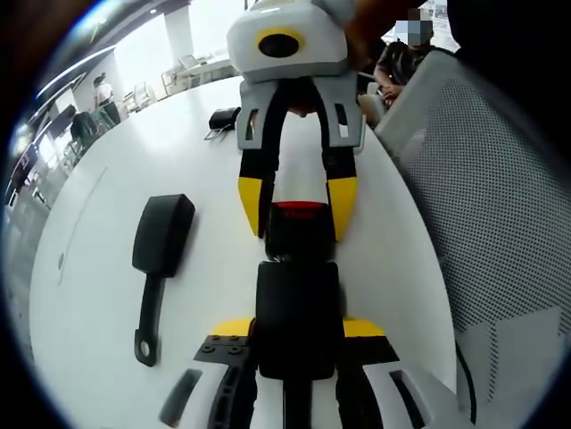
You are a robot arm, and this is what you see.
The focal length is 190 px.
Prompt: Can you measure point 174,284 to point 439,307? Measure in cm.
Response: 23.2 cm

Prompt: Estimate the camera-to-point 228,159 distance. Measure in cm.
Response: 21.5 cm

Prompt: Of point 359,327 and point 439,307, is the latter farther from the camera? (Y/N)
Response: Y

